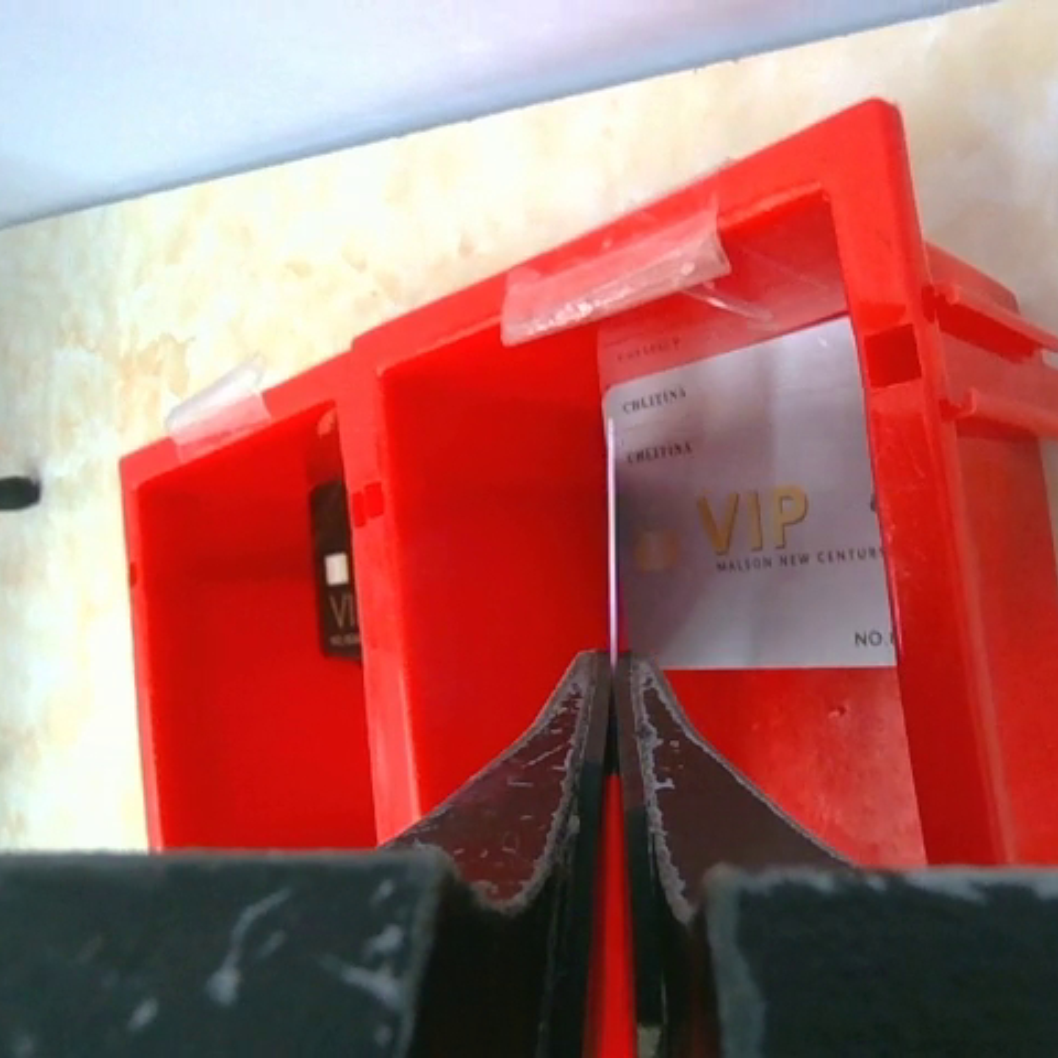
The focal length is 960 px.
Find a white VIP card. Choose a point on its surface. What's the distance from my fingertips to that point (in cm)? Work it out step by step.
Where the fingertips would meet: at (616, 667), depth: about 14.9 cm
White VIP card: at (748, 530), depth: about 19.8 cm
Forward = object depth - fingertip depth = 19.8 - 14.9 = 4.9 cm
Right of the fingertips: about 2.6 cm
Down from the fingertips: about -2.2 cm
Distance = sqrt(forward^2 + right^2 + down^2) = sqrt(4.9^2 + 2.6^2 + (-2.2)^2) = 6.0 cm
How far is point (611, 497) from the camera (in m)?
0.22
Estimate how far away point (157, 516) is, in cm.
26.8
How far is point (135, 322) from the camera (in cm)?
45.5
